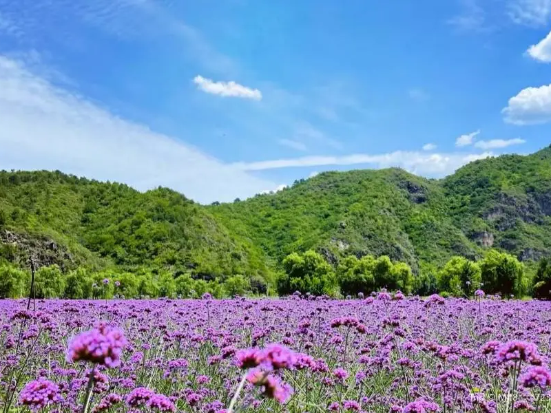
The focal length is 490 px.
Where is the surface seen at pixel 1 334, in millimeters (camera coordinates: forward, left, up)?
(7597, 4235, -1973)

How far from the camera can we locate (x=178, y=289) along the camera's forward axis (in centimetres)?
2892

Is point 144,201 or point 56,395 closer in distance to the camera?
point 56,395

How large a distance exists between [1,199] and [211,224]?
21.8 meters

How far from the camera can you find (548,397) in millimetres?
4726

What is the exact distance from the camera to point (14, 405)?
5195mm

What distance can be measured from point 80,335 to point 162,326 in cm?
453

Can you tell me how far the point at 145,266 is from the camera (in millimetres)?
41124

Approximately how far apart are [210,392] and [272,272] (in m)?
54.7

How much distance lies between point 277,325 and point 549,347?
391 cm

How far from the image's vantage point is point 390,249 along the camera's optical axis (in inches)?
3086

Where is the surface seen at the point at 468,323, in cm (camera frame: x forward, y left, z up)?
(899, -353, -215)

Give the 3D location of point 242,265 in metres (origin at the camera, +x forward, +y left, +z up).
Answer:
(48.37, 3.28, -5.79)

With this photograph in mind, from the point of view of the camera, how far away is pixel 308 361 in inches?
136

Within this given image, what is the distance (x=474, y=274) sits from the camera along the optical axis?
38405 millimetres

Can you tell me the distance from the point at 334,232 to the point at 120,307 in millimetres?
69460

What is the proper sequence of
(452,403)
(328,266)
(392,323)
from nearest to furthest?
(452,403), (392,323), (328,266)

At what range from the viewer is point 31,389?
2.66 m

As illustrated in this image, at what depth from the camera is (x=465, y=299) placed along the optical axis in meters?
13.4

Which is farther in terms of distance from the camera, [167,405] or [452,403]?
[452,403]

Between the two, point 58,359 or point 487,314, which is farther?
point 487,314

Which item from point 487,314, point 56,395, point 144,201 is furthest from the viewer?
point 144,201

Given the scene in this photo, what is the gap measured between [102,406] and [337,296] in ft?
102
